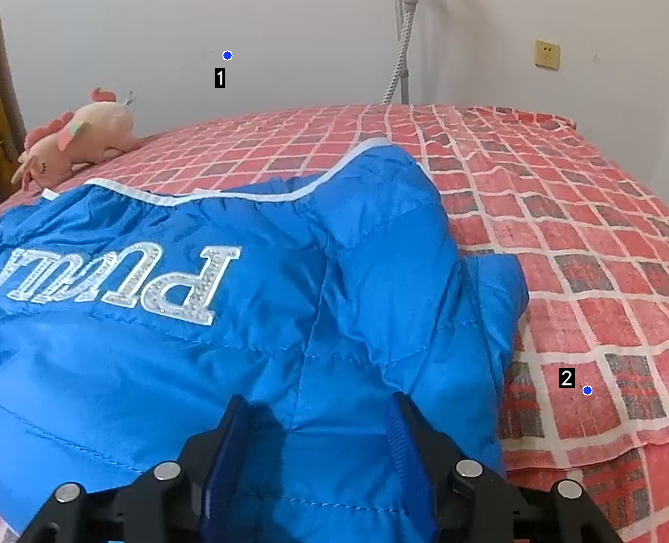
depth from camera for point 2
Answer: 145 mm
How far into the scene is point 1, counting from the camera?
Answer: 1022 mm
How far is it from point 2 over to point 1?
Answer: 1299 mm
